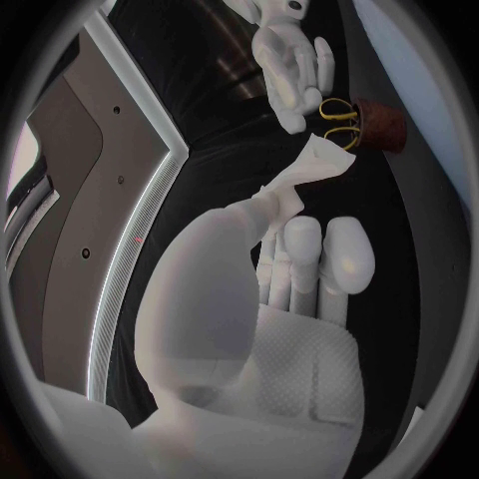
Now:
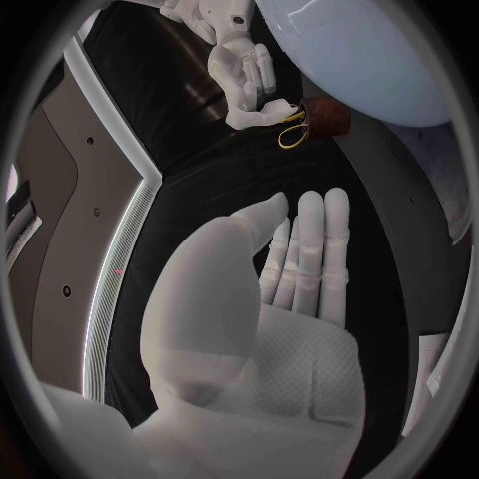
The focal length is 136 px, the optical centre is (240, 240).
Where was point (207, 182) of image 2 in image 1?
[235, 163]
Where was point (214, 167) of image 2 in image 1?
[243, 148]
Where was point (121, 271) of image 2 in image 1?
[141, 239]
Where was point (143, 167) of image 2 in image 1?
[170, 139]
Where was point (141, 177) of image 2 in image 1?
[167, 149]
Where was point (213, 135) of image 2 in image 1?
[245, 114]
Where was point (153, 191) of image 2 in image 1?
[179, 163]
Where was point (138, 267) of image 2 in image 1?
[157, 239]
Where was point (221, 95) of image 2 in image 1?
[256, 73]
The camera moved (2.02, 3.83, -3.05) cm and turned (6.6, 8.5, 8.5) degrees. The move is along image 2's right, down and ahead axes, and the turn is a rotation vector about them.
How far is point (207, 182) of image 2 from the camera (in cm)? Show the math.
Same point in image 1: (235, 163)
Lens distortion: too large to triangulate
Depth ≈ 97.7 cm
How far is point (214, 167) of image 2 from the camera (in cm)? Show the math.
Same point in image 1: (243, 148)
Lens distortion: too large to triangulate
Depth ≈ 102.9 cm
